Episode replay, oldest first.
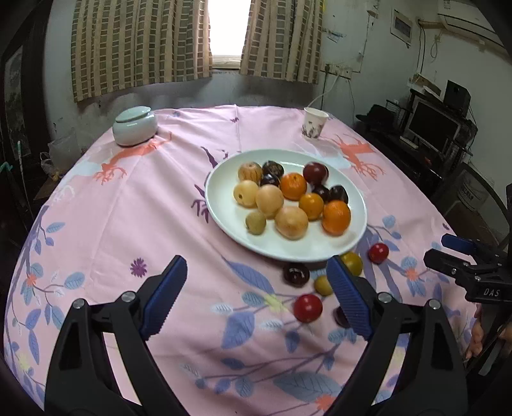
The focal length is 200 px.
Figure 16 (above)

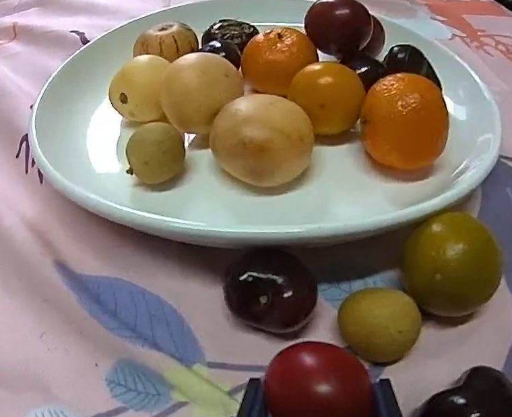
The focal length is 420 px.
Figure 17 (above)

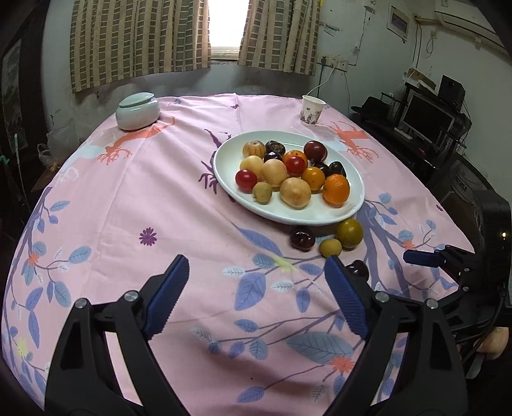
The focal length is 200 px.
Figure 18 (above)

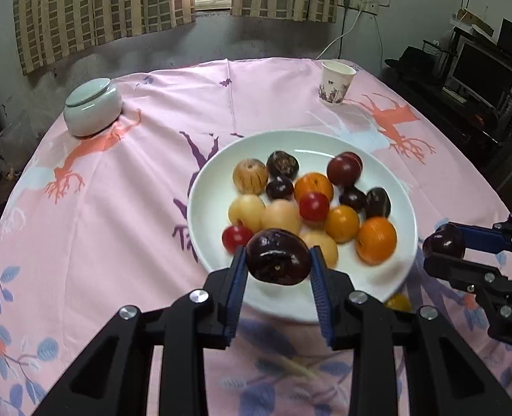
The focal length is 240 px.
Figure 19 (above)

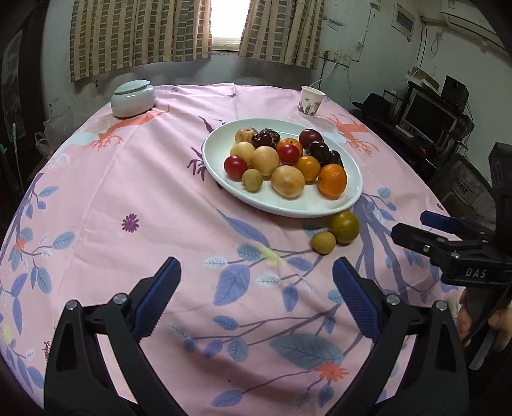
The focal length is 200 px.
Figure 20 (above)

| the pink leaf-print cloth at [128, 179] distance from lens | 0.254 metres |
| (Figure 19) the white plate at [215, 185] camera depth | 0.275 metres |
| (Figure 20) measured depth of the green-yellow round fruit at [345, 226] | 0.210 metres |
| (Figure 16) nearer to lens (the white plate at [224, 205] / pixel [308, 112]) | the white plate at [224, 205] |
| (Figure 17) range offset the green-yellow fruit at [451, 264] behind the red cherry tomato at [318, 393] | 0.026 metres |
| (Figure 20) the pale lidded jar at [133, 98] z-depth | 0.385 metres |
